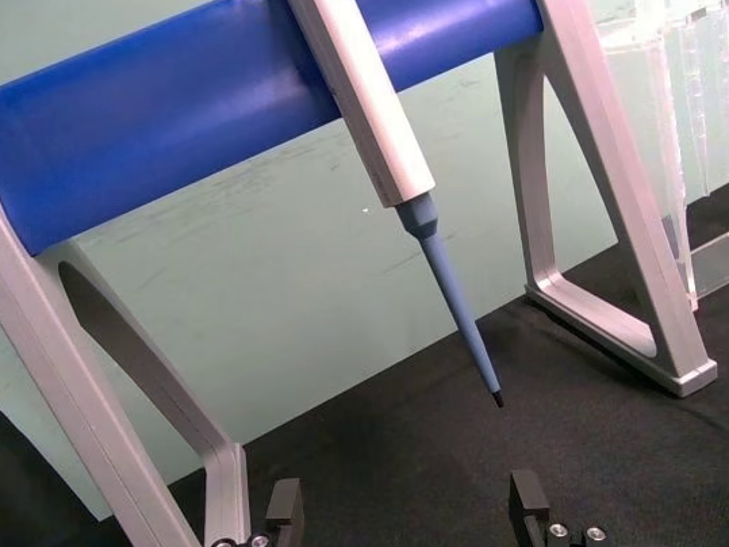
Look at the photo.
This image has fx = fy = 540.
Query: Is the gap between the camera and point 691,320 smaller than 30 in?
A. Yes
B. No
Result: A. Yes
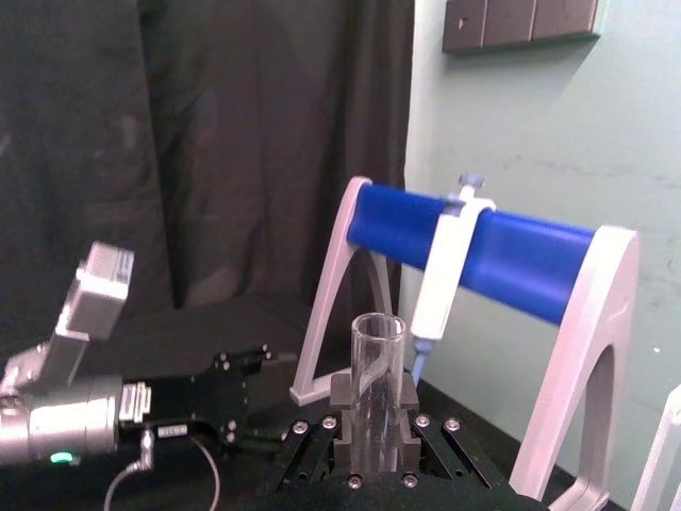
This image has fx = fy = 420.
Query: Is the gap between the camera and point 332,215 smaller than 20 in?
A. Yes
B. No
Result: B. No
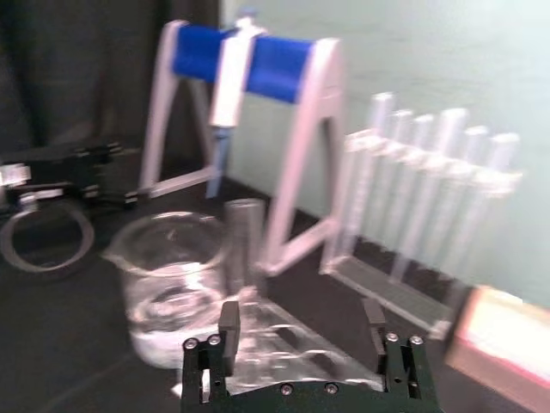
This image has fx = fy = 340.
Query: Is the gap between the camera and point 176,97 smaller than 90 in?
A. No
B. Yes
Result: B. Yes
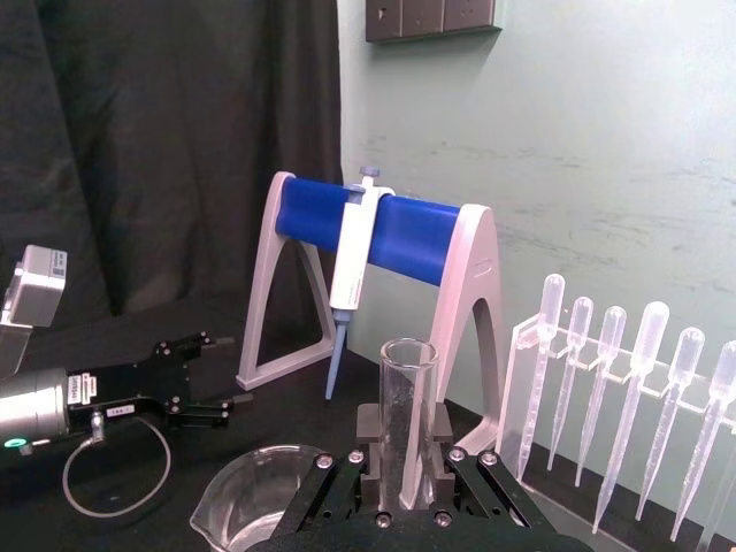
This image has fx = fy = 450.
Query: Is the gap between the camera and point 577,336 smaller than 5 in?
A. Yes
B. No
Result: B. No
